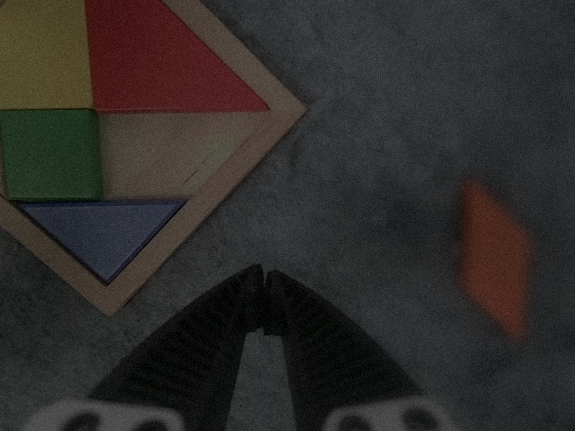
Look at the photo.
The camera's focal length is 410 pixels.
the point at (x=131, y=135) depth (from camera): 17.3 centimetres
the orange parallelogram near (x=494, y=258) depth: 17.2 centimetres
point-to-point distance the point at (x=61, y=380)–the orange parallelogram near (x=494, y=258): 19.9 centimetres
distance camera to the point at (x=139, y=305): 18.5 centimetres
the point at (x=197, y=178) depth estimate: 17.5 centimetres
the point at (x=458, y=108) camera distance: 17.0 centimetres
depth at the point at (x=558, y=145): 17.3 centimetres
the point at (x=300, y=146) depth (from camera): 17.3 centimetres
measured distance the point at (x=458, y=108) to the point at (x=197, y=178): 11.3 centimetres
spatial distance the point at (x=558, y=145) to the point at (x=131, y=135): 18.0 centimetres
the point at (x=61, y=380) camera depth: 19.0 centimetres
